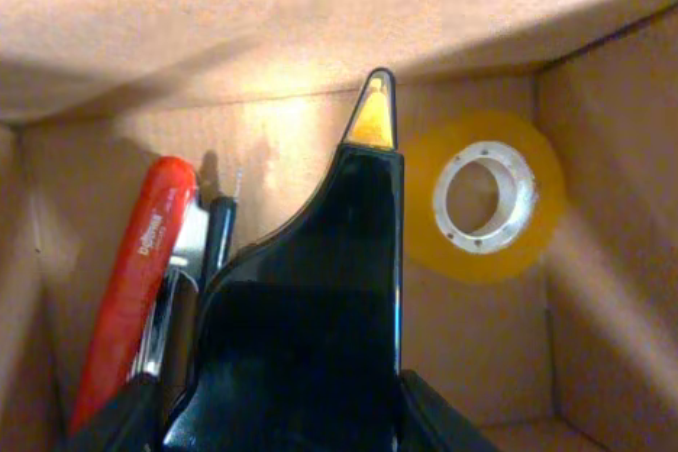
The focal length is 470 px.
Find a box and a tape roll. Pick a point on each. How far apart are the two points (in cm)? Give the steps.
Box: at (13, 81), depth ≈ 11.3 cm
Tape roll: at (480, 255), depth ≈ 15.6 cm
Gap across the image ≈ 13.8 cm
Depth gap = 15.6 − 11.3 = 4.3 cm
Straight-line distance = √(gap across the image² + depth gap²) = √(13.8² + 4.3²) = 14.5 cm
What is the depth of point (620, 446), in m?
0.148
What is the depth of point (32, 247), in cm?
16.0
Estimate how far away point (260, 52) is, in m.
0.115
